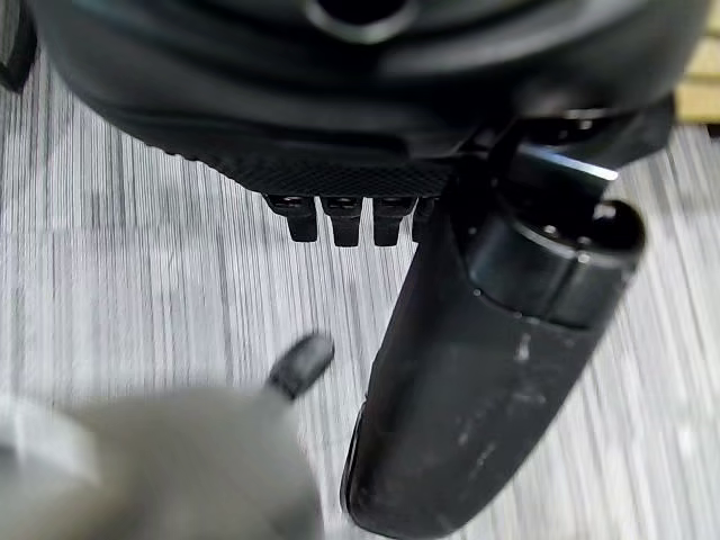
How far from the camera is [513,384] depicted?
6.4 cm

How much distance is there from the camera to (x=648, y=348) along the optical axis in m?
0.74

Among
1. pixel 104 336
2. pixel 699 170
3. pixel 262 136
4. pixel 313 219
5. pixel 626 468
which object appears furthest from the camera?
pixel 699 170

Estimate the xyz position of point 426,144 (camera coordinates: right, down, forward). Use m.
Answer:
(0.009, -0.025, 0.061)

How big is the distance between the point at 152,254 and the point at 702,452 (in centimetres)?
116.6

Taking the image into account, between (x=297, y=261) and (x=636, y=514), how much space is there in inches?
32.43

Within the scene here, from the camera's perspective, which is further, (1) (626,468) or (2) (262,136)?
(1) (626,468)

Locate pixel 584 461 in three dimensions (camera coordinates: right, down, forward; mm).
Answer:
(404, 344, 671)

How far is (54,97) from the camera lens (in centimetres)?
60.7

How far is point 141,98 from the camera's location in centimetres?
5.2

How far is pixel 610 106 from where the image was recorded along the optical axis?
0.170ft

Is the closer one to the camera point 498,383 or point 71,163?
point 498,383

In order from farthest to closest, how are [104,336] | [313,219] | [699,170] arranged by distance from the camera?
[699,170], [104,336], [313,219]

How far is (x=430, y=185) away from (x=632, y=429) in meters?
0.87

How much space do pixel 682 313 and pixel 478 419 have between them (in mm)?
977

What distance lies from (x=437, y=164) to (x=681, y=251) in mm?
1022

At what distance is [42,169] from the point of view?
586mm

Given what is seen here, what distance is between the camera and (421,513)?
0.258ft

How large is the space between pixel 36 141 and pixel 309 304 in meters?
0.56

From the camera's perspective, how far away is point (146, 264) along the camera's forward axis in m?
0.59

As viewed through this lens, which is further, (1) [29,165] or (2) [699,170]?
(2) [699,170]

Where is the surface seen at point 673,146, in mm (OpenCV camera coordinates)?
(745, -351, 857)

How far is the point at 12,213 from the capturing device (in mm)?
565
